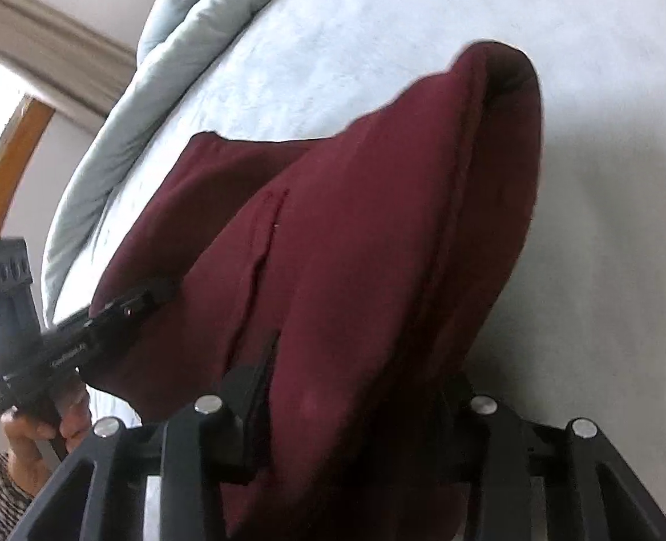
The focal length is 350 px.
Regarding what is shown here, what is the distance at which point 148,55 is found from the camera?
0.793 m

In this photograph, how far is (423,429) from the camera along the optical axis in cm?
8.3

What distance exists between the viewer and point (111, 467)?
5.5cm

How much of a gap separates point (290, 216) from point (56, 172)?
58.66 inches

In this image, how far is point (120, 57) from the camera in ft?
3.372

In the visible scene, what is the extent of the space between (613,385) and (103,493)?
6.30 inches

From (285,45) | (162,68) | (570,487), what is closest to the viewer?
(570,487)

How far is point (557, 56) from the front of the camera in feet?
0.498

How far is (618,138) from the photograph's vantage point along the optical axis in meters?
0.118

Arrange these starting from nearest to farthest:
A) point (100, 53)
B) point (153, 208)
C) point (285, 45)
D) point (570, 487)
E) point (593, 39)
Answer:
point (570, 487)
point (593, 39)
point (153, 208)
point (285, 45)
point (100, 53)

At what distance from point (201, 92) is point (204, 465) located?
2.228 ft

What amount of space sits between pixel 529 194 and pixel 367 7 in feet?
1.177

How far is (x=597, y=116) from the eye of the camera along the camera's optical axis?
12.8 cm

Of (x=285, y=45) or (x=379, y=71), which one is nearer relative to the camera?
(x=379, y=71)

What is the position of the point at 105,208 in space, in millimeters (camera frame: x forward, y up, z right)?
(667, 136, -523)

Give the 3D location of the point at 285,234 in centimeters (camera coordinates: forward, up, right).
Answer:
(15.2, 1.6, -2.1)

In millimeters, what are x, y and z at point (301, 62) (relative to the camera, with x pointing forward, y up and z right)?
(363, 247, -40)

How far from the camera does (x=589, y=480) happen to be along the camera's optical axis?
0.154 feet

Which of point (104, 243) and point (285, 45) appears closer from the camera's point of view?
point (285, 45)

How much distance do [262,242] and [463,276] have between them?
10.1 cm

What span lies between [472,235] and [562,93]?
0.441ft

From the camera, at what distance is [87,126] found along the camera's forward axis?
1056 millimetres
